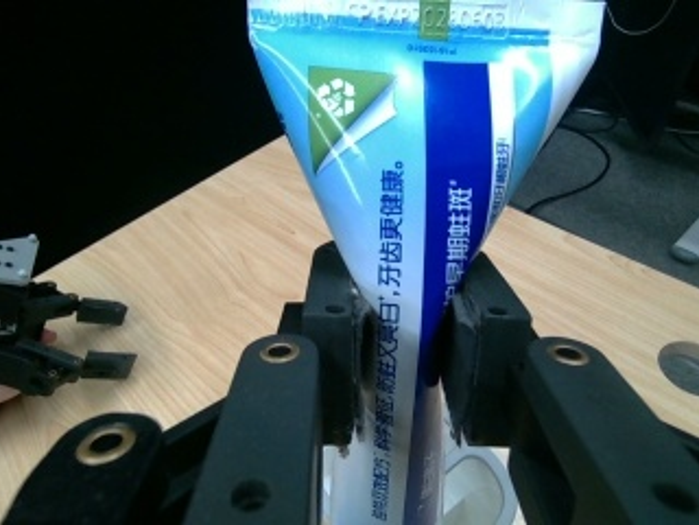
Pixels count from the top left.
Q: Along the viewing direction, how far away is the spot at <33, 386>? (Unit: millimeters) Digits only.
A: 347
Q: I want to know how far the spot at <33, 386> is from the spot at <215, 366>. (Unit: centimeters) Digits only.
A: 13.1
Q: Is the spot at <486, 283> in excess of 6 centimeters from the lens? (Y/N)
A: Y
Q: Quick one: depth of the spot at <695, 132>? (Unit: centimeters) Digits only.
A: 163.2
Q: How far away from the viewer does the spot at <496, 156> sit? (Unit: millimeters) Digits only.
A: 77
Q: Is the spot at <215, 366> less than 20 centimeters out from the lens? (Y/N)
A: N
